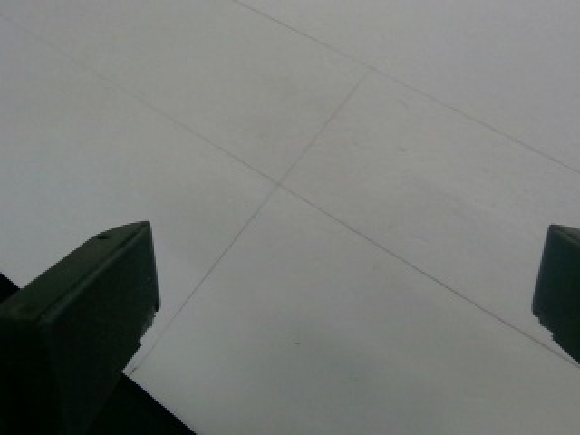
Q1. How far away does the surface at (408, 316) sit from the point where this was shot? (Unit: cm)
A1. 17.3 cm

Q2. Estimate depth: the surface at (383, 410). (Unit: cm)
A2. 16.0 cm

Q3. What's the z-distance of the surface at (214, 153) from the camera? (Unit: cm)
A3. 20.9 cm

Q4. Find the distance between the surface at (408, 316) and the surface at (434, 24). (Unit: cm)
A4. 18.1 cm

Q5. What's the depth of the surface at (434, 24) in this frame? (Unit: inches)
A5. 9.4 in

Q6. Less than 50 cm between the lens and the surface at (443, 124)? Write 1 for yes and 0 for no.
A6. 1

